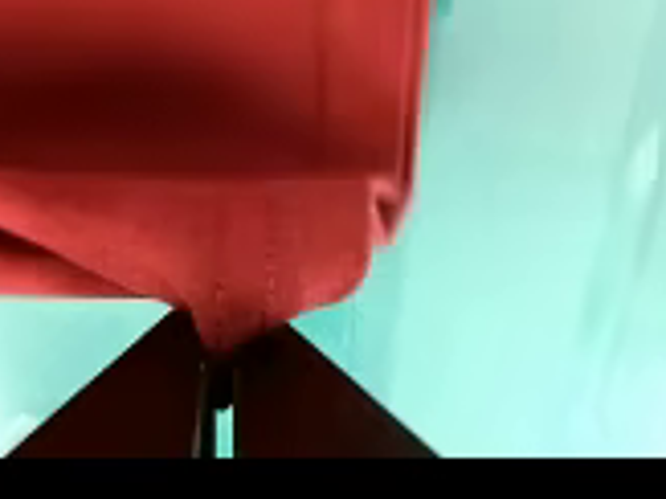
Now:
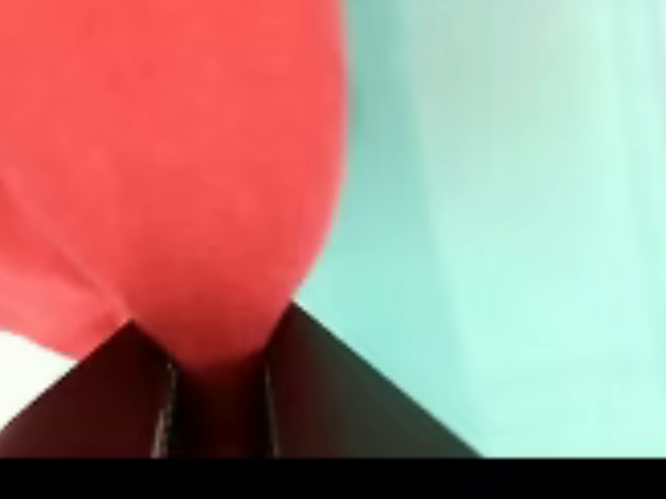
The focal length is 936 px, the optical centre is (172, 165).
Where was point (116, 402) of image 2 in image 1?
on the gripper
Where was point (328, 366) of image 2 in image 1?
on the gripper
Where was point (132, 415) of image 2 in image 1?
on the gripper
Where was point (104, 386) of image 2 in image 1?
on the gripper
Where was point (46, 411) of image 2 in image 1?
on the gripper
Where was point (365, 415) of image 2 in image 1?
on the gripper
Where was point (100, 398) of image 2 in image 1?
on the gripper
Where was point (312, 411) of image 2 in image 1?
on the gripper
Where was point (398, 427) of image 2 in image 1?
on the gripper
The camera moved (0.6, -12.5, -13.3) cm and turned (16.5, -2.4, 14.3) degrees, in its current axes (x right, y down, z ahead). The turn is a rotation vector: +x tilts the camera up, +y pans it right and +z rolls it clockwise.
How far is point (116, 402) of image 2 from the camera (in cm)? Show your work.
Same point in image 1: it moves with the camera, so can't triangulate
Depth by eye: about 11.7 cm
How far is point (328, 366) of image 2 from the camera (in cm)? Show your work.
Same point in image 1: it moves with the camera, so can't triangulate
Depth by eye: about 13.1 cm
